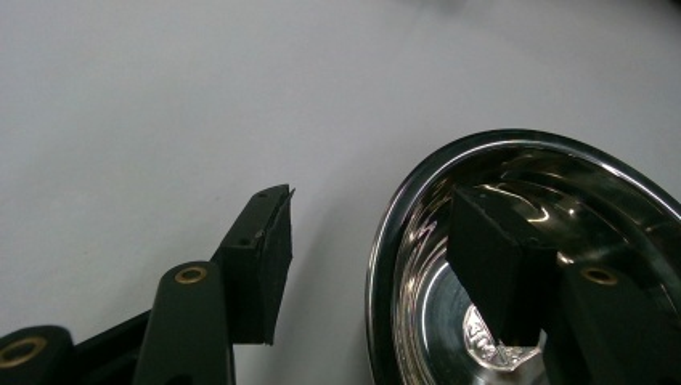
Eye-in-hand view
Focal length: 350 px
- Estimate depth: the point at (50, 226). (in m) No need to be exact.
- 0.13 m
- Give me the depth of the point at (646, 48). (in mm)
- 254 mm
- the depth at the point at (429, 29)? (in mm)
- 219 mm
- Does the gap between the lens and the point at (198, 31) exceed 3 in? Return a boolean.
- True
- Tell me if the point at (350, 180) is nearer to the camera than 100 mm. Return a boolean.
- False
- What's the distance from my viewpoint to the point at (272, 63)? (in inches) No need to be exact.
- 7 in
